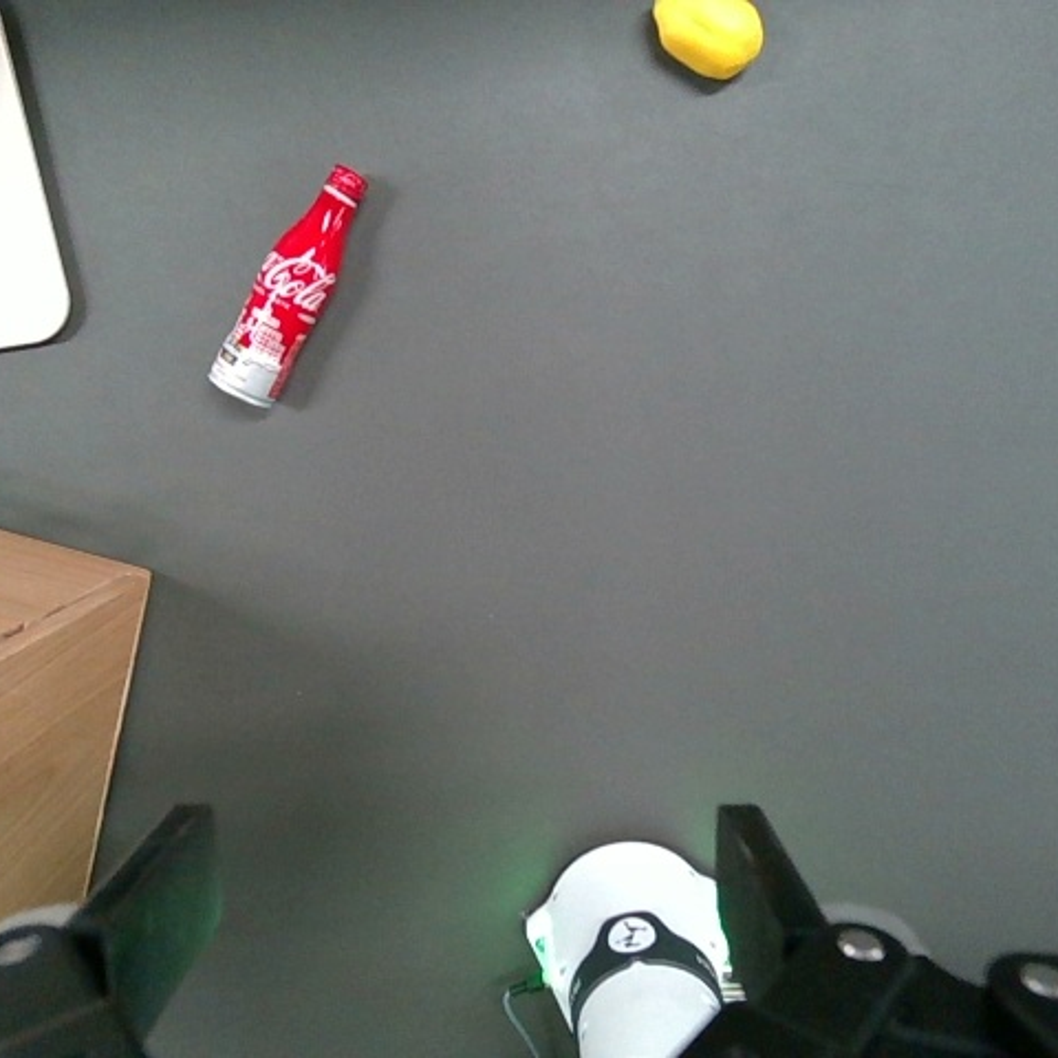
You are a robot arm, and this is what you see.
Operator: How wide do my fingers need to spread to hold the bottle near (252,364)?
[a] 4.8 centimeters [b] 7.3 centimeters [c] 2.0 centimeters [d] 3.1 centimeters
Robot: [a]
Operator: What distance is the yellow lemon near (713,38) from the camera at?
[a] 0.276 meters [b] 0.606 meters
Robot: [b]
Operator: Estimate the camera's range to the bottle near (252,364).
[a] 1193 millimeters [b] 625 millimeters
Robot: [b]
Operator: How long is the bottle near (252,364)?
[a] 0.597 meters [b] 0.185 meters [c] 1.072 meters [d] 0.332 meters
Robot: [b]
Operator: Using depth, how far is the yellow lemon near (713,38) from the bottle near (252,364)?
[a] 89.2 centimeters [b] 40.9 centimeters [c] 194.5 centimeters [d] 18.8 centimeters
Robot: [b]
